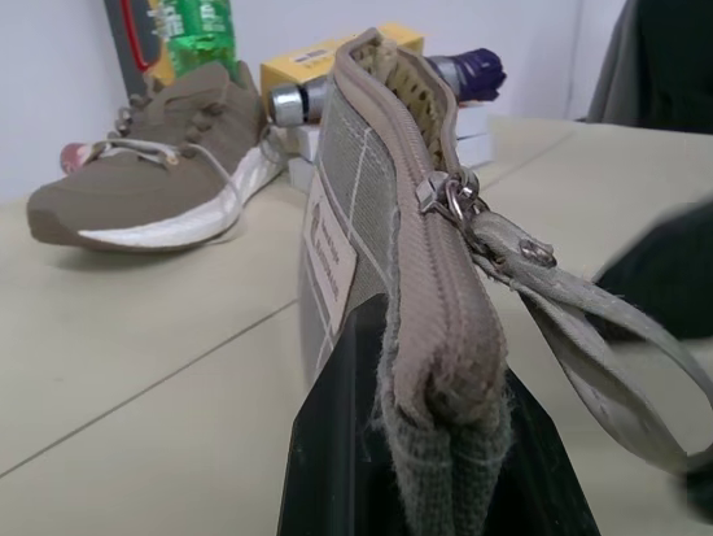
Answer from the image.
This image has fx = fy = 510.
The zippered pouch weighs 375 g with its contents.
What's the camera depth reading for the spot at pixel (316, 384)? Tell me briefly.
Around 0.07 m.
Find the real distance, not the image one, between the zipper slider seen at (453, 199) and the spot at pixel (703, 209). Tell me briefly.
0.06 m
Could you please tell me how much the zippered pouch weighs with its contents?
375 g
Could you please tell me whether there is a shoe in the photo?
Yes, there is a shoe on the left side.
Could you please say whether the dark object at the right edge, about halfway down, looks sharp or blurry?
It looks blurry.
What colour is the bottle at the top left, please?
Green
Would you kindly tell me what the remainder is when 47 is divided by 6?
The remainder is 5, since 6 times 7 is 42.
